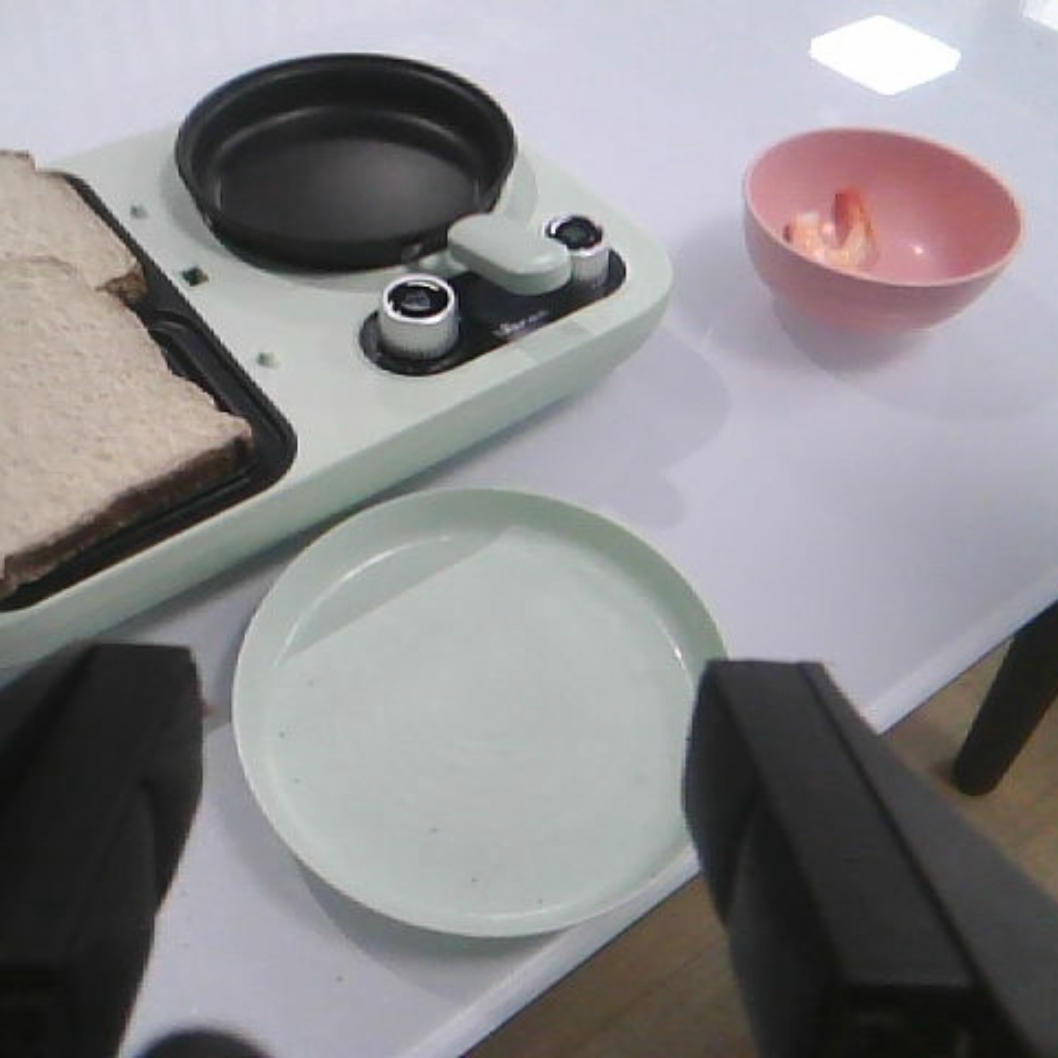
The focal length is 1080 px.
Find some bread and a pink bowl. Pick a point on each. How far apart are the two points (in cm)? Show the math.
Bread: pixel (29, 402), depth: about 40.6 cm
Pink bowl: pixel (946, 219), depth: about 56.9 cm
Gap across the image: about 42.9 cm
Depth gap = 56.9 - 40.6 = 16.3 cm
Distance = sqrt(gap across the image^2 + depth gap^2) = sqrt(42.9^2 + 16.3^2) = 45.9 cm
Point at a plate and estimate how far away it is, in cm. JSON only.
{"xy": [466, 682], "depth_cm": 41.4}
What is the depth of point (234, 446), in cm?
40.7
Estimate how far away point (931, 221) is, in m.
0.57
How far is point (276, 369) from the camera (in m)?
0.45
